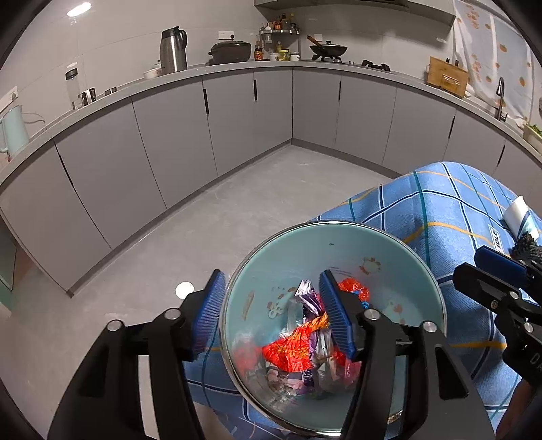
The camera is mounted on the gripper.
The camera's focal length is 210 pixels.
1. Is the camera closer to the red wrapper at (291, 349) than to the bin at (395, 262)?
[1] No
[2] Yes
1
2. Who is nearer to the camera, the surface at (223, 195) or the surface at (142, 188)?
[1] the surface at (142, 188)
[2] the surface at (223, 195)
1
3. Estimate how far from the lens the surface at (271, 310) is.
[1] 52 cm
[2] 9 cm
[3] 16 cm
[4] 29 cm
4
4. Does the surface at (296, 197) sit beyond the 200 cm mark from the camera?
[1] Yes
[2] No
2
